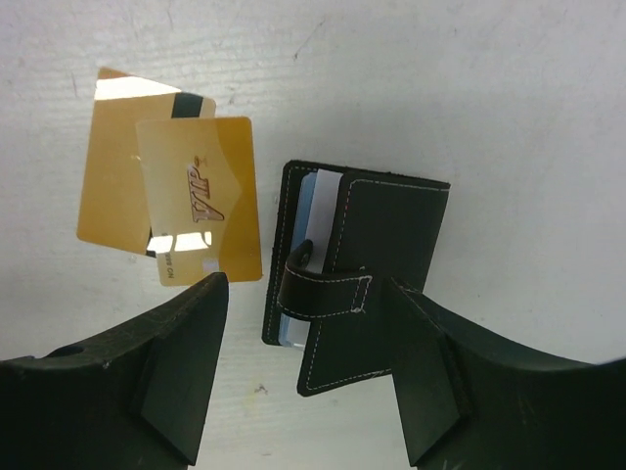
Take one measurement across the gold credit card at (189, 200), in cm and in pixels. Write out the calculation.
True size ≈ 5.4 cm
Endpoints: (148, 204), (255, 196)
Size in pixels = √((255 - 148)² + (204 - 196)²) = 107 px
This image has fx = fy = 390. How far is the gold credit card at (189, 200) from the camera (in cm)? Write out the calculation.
Depth = focal length · true size / size in pixels = 390 · 5.4 / 107 = 19.7 cm
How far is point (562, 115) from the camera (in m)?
0.196
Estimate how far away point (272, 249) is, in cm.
20.1
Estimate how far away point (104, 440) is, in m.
0.063
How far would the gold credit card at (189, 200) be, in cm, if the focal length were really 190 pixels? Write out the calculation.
Depth = focal length · true size / size in pixels = 190 · 5.4 / 107 = 9.6 cm
